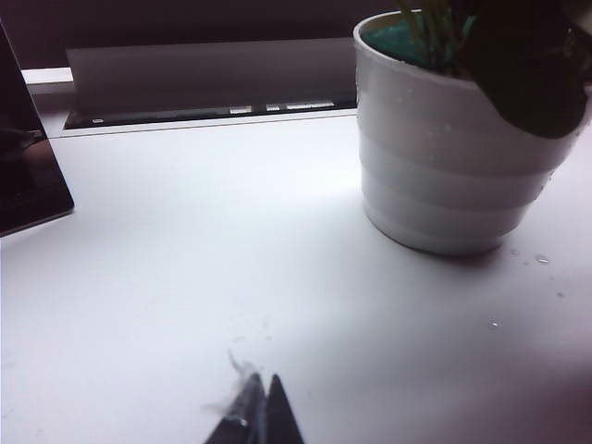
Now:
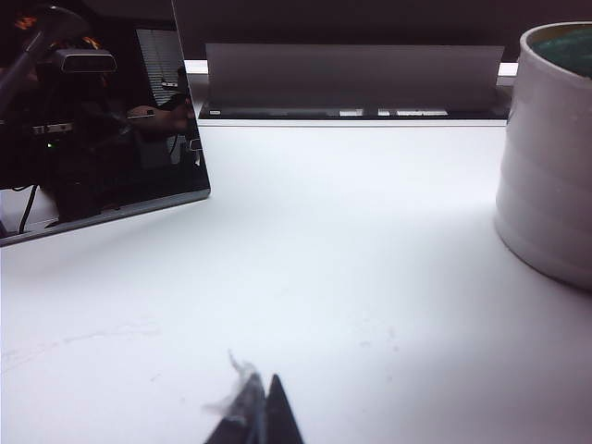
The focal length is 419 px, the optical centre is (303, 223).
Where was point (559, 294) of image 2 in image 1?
[420, 264]
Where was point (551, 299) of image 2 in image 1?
[413, 269]
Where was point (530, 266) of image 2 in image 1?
[395, 242]
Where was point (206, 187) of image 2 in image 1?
[68, 202]
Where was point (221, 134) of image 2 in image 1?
[89, 144]
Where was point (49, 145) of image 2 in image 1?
out of view
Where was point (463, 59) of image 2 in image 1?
[335, 52]
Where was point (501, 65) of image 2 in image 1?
hidden
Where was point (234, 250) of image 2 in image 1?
[100, 266]
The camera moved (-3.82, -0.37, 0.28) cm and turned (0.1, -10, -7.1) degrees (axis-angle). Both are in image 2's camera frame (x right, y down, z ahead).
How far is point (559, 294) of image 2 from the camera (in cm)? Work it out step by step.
Same point in image 1: (420, 264)
Lens distortion: small
With the camera's turn undone = (420, 264) rotated by (-0.1, 10, 7.1) degrees = (497, 287)
Parallax in x = 497 − 559 = -62 px
Pixels from centre = 497 − 303 = 194 px
Depth = (focal length × move right − pixels from centre × move ahead) / parallax = (419 × (-3.82) − 194 × 0.28) / (-62) = (-1600.58 − 54.32) / (-62) = -1654.9 / (-62) = 26.7 cm
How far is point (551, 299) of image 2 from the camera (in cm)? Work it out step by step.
Same point in image 1: (413, 269)
Lens distortion: small
With the camera's turn undone = (413, 269) rotated by (-0.1, 10, 7.1) degrees = (488, 291)
Parallax in x = 488 − 551 = -63 px
Pixels from centre = 488 − 303 = 185 px
Depth = (focal length × move right − pixels from centre × move ahead) / parallax = (419 × (-3.82) − 185 × 0.28) / (-63) = (-1600.58 − 51.8) / (-63) = -1652.38 / (-63) = 26.2 cm
